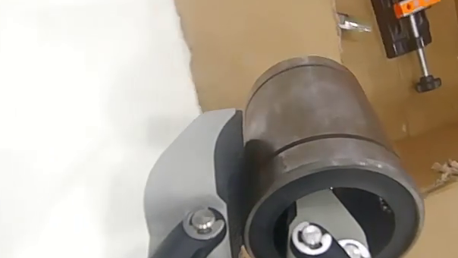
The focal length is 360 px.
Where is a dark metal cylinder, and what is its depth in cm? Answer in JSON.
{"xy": [313, 132], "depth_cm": 10.8}
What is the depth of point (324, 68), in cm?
13.9
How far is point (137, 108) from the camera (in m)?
0.369
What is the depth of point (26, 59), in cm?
33.1
